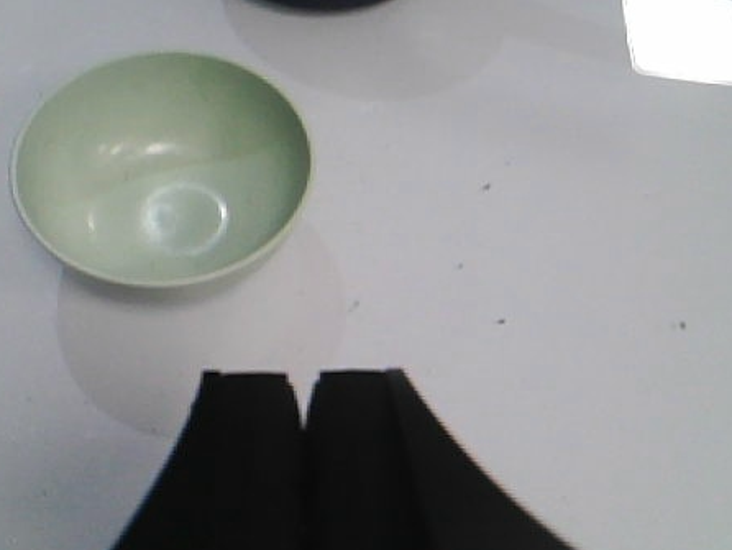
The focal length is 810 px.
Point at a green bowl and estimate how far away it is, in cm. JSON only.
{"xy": [160, 171], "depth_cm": 43.0}
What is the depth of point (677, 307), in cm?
39.8
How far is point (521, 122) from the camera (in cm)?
45.9
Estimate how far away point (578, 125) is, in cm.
46.0
